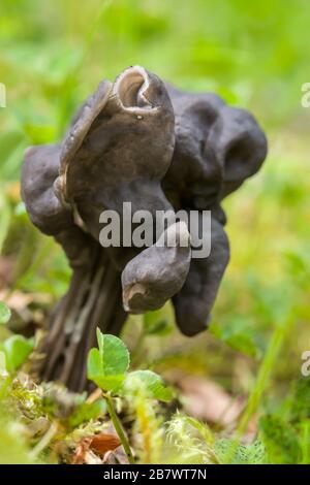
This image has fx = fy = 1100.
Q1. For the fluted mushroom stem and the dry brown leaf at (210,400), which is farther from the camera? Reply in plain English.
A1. That's the dry brown leaf.

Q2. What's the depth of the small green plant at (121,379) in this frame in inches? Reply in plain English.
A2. That's 7.9in.

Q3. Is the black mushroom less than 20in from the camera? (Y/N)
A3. Y

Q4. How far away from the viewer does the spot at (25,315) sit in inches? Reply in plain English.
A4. It's roughly 11.6in from the lens.

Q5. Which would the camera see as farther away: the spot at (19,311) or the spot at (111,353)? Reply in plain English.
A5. I'd go with the spot at (19,311).

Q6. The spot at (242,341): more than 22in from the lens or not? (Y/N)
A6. N

